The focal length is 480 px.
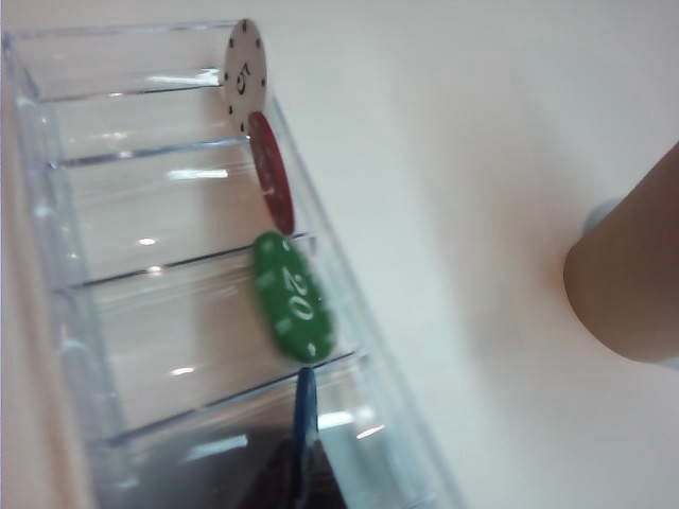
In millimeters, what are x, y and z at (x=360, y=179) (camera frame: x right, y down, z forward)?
(6, -28, 185)

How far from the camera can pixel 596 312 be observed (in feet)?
0.563

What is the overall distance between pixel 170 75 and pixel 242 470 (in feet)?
0.472

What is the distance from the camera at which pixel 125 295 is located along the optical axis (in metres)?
0.143

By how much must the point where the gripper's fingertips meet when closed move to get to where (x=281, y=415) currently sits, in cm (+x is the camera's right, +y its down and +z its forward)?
(-0.9, 0.9, 4.1)

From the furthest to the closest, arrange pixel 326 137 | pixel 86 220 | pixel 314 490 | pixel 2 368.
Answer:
pixel 326 137
pixel 86 220
pixel 2 368
pixel 314 490

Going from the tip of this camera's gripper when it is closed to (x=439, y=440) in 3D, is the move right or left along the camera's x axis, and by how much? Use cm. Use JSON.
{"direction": "right", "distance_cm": 3.7}

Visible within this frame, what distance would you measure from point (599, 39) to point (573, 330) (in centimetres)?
18.7

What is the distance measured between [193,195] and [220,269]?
0.095 ft

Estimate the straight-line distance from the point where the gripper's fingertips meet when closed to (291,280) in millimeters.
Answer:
47

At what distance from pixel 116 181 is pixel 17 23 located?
8.2 centimetres

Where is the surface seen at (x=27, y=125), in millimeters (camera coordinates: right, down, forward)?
(-106, -42, 161)

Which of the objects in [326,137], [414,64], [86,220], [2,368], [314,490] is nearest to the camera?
[314,490]

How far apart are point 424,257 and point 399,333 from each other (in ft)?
0.105

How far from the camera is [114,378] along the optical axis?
0.433ft

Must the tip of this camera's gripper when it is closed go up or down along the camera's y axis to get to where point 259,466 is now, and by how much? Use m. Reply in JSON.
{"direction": "down", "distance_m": 0.020}

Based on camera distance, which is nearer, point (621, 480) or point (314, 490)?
point (314, 490)

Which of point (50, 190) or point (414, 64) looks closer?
point (50, 190)

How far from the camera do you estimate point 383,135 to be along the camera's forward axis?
0.199 m

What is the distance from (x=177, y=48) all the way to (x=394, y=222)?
0.366 ft

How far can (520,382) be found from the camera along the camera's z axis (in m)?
0.161

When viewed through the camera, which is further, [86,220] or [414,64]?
[414,64]

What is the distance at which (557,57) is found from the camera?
10.02 inches

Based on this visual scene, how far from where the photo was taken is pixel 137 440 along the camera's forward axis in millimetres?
126

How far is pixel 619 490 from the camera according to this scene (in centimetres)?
15.2

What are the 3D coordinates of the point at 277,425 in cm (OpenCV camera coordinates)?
(-1.9, 4.8, 13.5)

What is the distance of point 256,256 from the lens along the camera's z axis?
0.431ft
